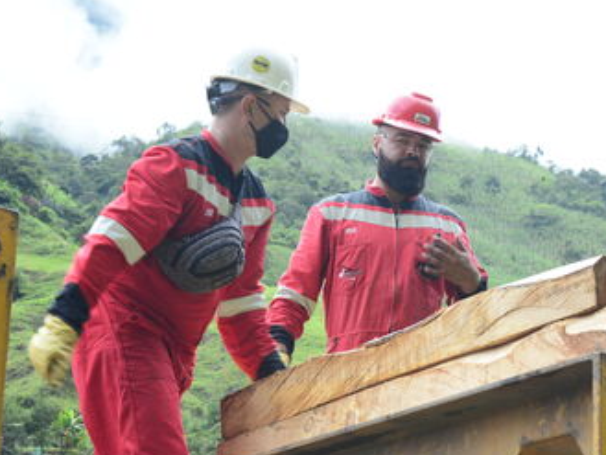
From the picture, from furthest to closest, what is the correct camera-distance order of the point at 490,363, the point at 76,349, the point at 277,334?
the point at 277,334 > the point at 76,349 > the point at 490,363

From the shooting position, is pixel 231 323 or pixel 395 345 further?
pixel 231 323

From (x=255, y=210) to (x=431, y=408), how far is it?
1786 millimetres

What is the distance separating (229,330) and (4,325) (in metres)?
2.83

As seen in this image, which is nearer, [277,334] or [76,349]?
[76,349]

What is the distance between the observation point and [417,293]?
19.1 feet

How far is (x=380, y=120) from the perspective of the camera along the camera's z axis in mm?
6079

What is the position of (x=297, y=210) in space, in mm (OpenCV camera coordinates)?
(-284, -854, 70676)

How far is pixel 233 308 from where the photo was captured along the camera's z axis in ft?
16.3

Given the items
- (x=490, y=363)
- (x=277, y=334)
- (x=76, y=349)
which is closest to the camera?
(x=490, y=363)

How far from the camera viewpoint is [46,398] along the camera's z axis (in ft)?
126

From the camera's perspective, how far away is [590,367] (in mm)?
2727

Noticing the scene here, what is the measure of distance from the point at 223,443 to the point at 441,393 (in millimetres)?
1181

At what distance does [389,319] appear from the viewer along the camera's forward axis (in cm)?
578

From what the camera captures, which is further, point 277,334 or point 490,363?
point 277,334

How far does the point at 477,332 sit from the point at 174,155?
1.53 meters

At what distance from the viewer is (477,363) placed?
311 cm

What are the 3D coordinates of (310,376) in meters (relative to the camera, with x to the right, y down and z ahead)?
(0.02, 0.42, 3.83)

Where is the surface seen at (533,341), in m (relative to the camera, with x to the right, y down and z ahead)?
(0.51, 0.25, 2.99)

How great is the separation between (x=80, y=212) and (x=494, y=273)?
868 inches

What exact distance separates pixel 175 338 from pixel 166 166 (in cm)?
57

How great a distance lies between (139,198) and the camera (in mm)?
4230

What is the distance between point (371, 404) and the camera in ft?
11.5
